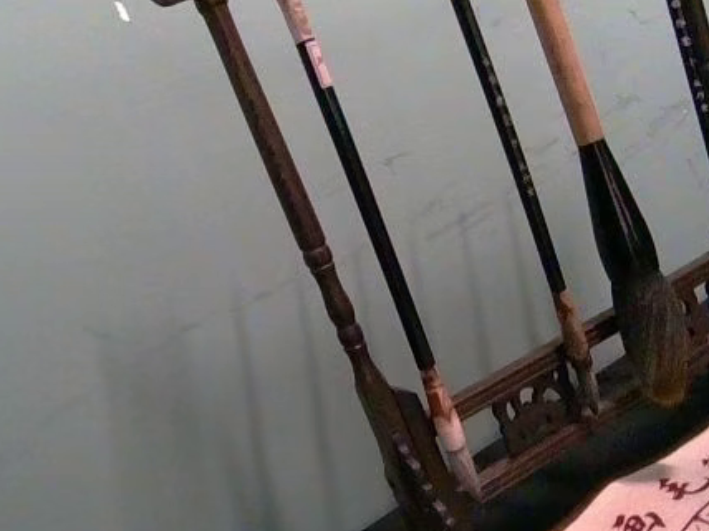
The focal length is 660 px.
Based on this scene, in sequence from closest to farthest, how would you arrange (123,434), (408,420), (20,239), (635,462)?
(408,420) < (635,462) < (20,239) < (123,434)

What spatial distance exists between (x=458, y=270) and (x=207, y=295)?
0.537 feet

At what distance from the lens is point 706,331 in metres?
0.325

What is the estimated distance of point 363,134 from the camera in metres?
0.403

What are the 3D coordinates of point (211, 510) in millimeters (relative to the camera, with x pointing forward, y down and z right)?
(391, 152, -89)

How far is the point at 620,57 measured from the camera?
46.2 cm

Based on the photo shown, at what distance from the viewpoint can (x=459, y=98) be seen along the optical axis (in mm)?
423

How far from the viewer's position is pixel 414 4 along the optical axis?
15.90 inches

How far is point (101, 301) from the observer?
35.6 centimetres

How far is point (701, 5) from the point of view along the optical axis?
304mm

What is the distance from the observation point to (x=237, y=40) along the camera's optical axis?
232 millimetres

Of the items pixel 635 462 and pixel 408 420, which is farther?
pixel 635 462

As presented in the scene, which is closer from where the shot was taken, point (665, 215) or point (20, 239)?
point (20, 239)

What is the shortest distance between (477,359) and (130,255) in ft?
0.777

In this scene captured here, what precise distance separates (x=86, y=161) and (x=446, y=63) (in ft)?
0.736

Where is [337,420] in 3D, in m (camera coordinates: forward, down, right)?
(0.414, 0.100, -0.012)

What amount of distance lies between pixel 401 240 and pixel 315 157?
7.7cm

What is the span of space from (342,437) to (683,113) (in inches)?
13.05

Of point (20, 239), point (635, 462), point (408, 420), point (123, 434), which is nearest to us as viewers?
point (408, 420)

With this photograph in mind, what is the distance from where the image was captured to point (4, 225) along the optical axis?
0.333 m

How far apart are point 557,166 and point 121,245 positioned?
290 millimetres

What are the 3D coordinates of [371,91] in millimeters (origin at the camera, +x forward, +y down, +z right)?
(401, -105, 10)

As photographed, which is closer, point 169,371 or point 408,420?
point 408,420
